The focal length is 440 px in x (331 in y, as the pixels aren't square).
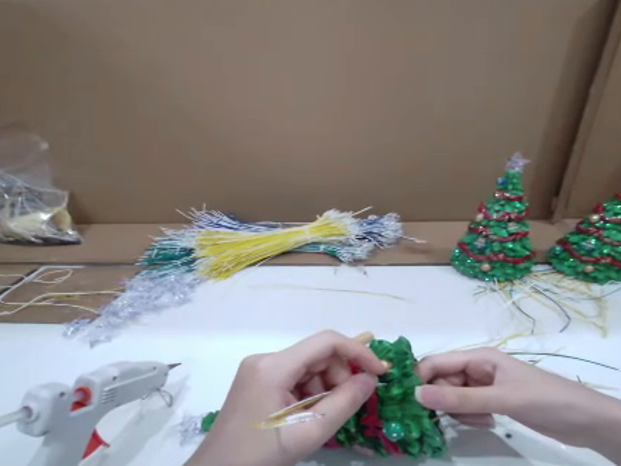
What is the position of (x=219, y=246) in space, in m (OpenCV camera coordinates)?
(-0.121, 0.025, 0.592)

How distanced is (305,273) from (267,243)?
77mm

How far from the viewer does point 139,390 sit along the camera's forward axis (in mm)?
328

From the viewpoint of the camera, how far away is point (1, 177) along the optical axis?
725 millimetres

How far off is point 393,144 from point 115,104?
42.2 centimetres

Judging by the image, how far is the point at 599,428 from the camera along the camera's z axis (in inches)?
9.69

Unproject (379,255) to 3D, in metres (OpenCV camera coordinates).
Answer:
(0.096, 0.041, 0.604)

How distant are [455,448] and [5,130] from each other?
80.6cm

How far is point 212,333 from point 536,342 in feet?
1.060

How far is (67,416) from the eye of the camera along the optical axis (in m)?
0.269

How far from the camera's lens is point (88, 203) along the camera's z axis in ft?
2.507

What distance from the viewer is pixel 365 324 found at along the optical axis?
0.457 m

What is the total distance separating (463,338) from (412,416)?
18.4 centimetres

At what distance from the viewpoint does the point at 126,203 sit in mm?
755

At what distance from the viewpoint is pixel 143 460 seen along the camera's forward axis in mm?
318

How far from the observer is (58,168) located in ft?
2.371

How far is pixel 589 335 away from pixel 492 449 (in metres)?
0.200

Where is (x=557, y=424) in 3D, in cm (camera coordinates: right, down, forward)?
(14.5, 14.9, 25.1)
